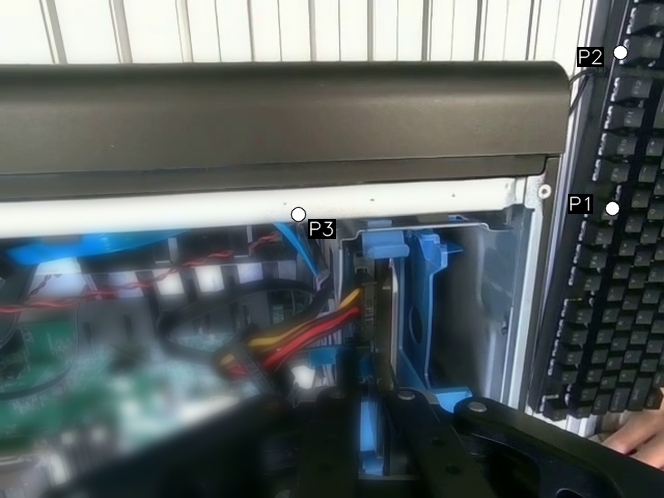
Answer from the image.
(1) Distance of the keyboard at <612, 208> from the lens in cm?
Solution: Looks like 30.5 cm.
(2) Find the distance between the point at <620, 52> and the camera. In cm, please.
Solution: 28.5 cm, roughly.
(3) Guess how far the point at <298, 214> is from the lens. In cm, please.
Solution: 13.3 cm, roughly.
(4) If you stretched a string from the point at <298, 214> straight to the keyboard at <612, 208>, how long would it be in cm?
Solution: Straight line: 28.2 cm.
